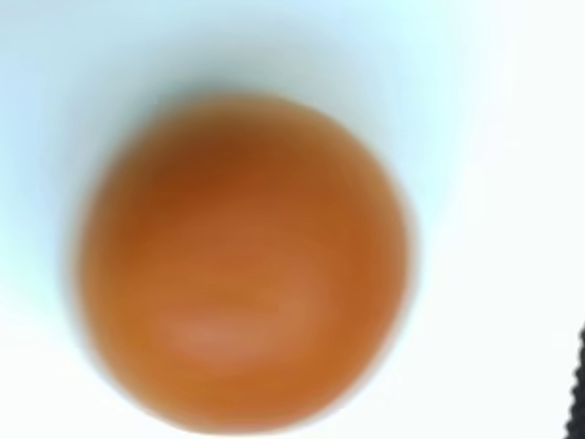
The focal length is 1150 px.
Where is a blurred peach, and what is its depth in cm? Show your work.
Position in the image: (242, 261)
Edges: (152, 409), (332, 120)
Size in pixels = √((332 - 152)² + (409 - 120)²) = 340 px
Real size ≈ 6.8 cm
Depth = focal length × real size / size in pixels = 1150 × 6.8 / 340 = 23.0 cm
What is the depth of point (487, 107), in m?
0.238
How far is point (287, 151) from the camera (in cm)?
23.0
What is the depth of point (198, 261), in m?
0.221
